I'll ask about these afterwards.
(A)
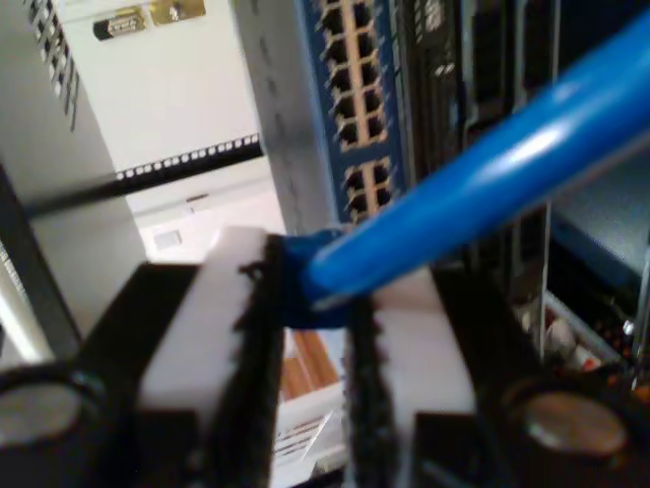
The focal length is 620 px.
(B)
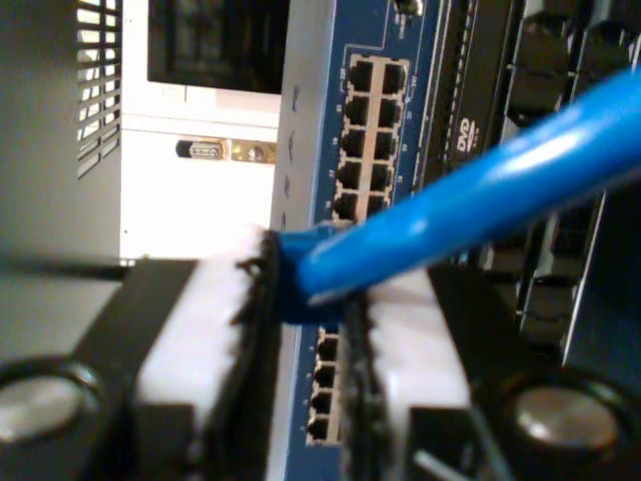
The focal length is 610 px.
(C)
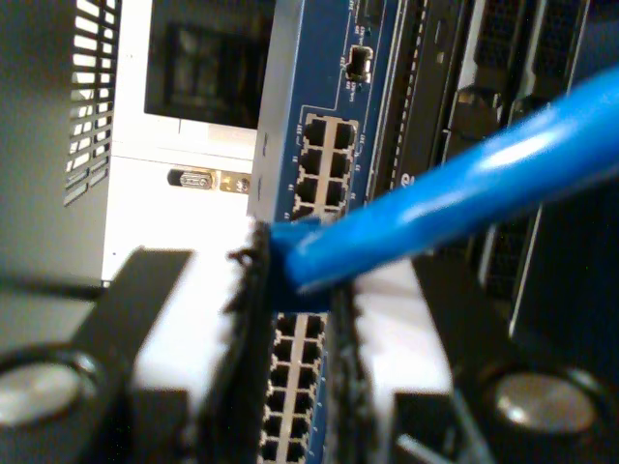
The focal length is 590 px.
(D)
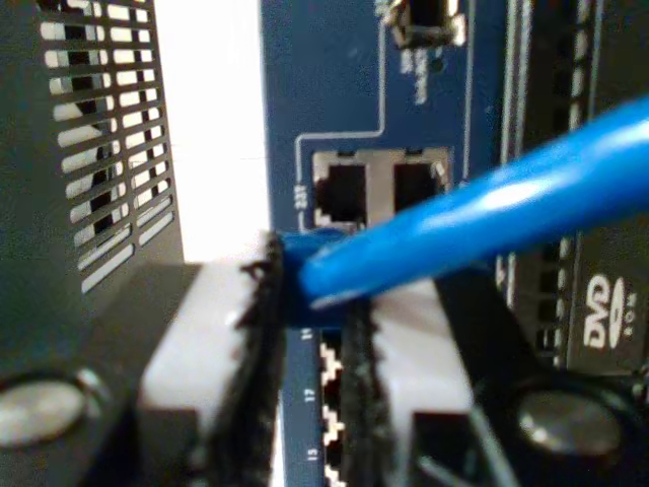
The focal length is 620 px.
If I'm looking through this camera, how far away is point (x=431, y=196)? about 0.117m
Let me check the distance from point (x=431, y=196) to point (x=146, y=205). about 0.385m
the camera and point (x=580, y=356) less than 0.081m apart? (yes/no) no
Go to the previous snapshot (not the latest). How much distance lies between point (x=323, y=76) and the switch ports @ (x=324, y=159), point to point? about 0.039m
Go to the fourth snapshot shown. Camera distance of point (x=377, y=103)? about 0.113m
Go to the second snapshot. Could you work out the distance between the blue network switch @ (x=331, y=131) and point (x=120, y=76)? about 0.412m
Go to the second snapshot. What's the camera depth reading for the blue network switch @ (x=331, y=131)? about 0.265m
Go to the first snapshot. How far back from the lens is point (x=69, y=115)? about 0.513m
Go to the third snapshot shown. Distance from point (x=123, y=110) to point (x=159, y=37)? about 0.376m
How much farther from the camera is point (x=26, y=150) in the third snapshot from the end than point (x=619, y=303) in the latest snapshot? 0.254m
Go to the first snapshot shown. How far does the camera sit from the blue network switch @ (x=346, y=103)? about 0.329m
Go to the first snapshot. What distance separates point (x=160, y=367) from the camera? about 0.068m
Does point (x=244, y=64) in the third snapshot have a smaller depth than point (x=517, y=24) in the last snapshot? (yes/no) no
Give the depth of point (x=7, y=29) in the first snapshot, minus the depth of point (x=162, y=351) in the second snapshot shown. 0.315m
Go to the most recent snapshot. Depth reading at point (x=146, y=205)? about 0.468m
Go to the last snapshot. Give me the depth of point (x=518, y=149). about 0.106m
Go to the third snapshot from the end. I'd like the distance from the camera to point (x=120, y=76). about 0.605m
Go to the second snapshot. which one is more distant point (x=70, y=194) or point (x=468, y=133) point (x=70, y=194)
